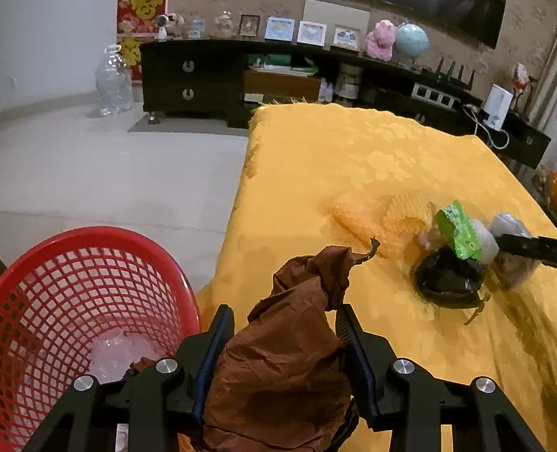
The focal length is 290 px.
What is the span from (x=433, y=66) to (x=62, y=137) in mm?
2191

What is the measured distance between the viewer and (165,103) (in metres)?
1.223

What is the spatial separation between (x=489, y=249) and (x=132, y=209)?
91.1 cm

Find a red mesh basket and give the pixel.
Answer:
(28, 306)

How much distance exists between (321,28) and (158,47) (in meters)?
0.739

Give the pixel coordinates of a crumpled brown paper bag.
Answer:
(278, 389)

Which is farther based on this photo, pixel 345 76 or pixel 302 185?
pixel 345 76

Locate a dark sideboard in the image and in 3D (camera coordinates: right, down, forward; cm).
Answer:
(237, 79), at (-19.2, -67.9, 119.2)

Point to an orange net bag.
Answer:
(376,213)

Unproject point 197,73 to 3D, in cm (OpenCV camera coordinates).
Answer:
(-36.9, -70.3, 114.3)

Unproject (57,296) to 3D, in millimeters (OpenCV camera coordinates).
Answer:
(-214, 64, 209)

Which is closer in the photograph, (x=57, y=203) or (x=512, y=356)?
(x=512, y=356)

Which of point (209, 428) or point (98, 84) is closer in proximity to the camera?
point (209, 428)

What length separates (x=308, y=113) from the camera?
18.88 inches

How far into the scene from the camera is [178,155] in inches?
42.91

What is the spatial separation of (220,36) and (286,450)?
142.4 centimetres

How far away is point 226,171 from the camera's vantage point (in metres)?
1.035

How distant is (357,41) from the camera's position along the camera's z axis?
108.5 centimetres

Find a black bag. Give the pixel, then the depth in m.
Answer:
[450,280], 0.188 m

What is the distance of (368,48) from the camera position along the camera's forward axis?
1.103 m

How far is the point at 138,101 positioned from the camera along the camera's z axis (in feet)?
5.155

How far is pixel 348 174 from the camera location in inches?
13.36
